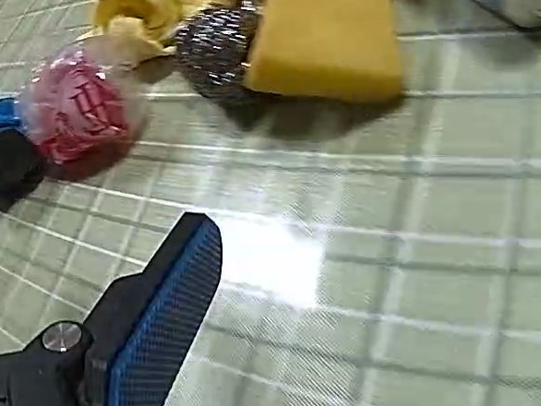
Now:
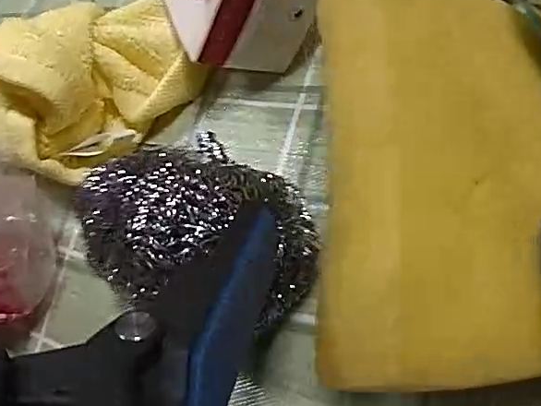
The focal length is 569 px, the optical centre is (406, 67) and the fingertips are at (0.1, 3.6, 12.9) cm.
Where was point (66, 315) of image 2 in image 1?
[153, 133]
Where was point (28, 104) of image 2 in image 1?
[136, 11]
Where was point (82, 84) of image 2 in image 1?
out of view
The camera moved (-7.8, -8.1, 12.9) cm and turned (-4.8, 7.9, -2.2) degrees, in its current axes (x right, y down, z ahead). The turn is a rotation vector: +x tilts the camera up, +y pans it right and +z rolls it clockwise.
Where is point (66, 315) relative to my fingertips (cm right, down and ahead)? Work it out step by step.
Same point in image 1: (153, 133)
Lens distortion: too large to triangulate
Depth ~ 15.4 cm
Right of the camera ~ -11.5 cm
Down from the camera ~ 8.4 cm
From the fingertips = (right, down, depth) - fingertips = (-11.5, 8.4, 15.4) - (0.1, 3.6, 12.9) = (-11.6, 4.8, 2.5) cm
Is that point where the fingertips would close? no
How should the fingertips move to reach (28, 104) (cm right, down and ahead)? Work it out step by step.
Same point in image 1: (136, 11)
Lens distortion: too large to triangulate
Depth ~ 15.7 cm
Right of the camera ~ -12.5 cm
Down from the camera ~ 1.2 cm
From the fingertips = (right, down, depth) - fingertips = (-12.5, 1.2, 15.7) - (0.1, 3.6, 12.9) = (-12.6, -2.4, 2.8) cm
Is that point where the fingertips would close? no
